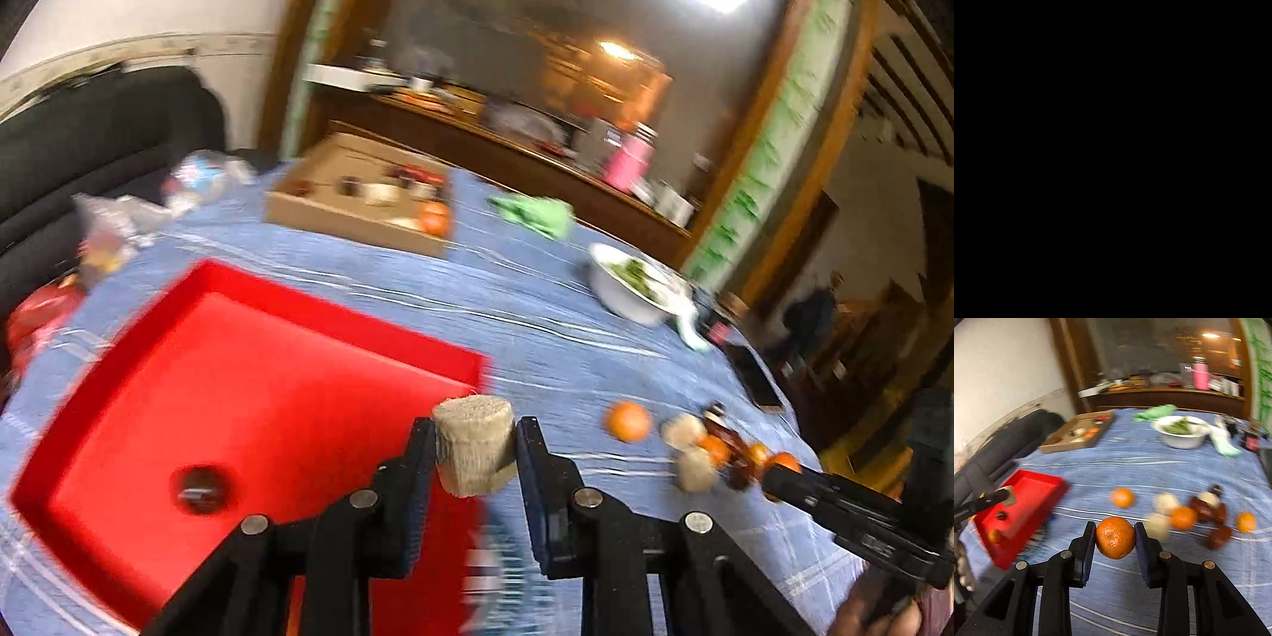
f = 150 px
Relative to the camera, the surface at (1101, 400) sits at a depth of 105.1 cm.
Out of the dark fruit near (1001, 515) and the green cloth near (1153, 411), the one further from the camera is the green cloth.
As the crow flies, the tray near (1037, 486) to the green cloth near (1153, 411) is 48.5 cm.
